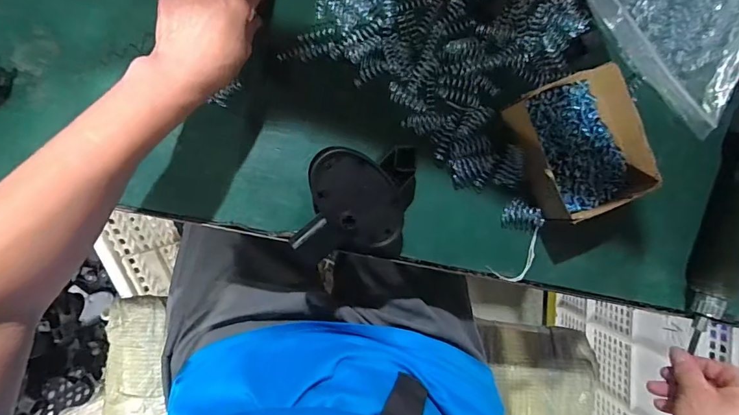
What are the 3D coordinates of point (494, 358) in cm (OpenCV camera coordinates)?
(17.9, 21.8, 60.8)

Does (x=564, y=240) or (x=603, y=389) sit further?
(x=603, y=389)

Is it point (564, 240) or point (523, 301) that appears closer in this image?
point (564, 240)

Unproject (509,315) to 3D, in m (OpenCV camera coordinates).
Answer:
(0.384, 0.297, 1.159)

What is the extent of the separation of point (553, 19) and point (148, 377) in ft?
2.084

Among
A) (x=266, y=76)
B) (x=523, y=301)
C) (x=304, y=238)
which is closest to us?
(x=304, y=238)

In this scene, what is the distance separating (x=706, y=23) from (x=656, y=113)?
91 mm

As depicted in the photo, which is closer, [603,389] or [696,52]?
[696,52]

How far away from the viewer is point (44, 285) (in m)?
0.261

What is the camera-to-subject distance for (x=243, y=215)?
401 mm

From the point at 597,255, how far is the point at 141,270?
2.389 feet

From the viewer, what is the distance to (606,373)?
915 mm

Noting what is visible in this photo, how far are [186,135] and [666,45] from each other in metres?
0.487

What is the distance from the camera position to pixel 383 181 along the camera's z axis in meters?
0.376

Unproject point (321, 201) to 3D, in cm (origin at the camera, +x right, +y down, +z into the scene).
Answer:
(-4.3, -0.5, 36.6)

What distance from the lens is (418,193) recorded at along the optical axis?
0.422 meters

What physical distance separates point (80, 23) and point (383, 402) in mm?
442

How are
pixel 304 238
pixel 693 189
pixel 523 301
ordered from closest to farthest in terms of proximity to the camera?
pixel 304 238
pixel 693 189
pixel 523 301

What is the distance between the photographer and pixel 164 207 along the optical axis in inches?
15.29

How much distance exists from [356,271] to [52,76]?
1.215ft

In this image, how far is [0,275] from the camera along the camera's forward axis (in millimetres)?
234

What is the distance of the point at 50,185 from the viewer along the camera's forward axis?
0.846ft

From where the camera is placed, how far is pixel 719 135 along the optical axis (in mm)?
453
